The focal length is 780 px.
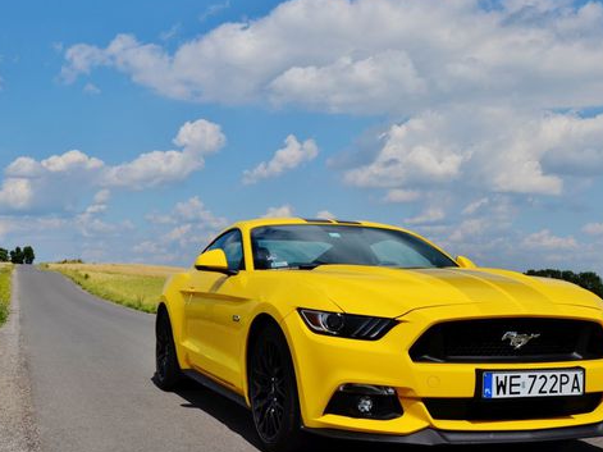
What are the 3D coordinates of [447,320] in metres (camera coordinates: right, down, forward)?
(0.79, 0.51, 4.24)

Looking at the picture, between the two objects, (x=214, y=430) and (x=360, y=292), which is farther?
(x=214, y=430)

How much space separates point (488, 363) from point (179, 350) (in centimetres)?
354

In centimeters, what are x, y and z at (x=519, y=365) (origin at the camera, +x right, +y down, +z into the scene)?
(119, 76, 430)

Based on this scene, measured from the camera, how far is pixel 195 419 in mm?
6156

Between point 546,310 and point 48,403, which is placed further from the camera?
point 48,403

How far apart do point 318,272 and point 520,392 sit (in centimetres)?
151

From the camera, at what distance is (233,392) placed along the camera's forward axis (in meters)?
5.65

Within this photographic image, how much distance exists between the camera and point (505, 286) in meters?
4.73

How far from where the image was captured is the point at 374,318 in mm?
4308

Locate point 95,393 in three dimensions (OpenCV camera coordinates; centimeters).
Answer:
(-196, 160, 732)

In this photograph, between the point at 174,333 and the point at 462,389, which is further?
the point at 174,333

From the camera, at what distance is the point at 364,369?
13.9ft

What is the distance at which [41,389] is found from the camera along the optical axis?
24.5 feet

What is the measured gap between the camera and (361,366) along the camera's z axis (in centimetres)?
424

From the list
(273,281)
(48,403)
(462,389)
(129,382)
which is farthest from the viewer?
(129,382)

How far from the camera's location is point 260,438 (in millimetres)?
5012

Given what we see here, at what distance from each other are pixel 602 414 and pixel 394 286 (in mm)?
1423

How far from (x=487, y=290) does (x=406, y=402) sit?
2.79 ft

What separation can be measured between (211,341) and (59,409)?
1.54 metres

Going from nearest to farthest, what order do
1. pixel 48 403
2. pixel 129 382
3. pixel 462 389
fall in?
1. pixel 462 389
2. pixel 48 403
3. pixel 129 382

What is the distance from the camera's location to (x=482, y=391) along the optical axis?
4204 millimetres

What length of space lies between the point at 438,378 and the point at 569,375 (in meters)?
0.81
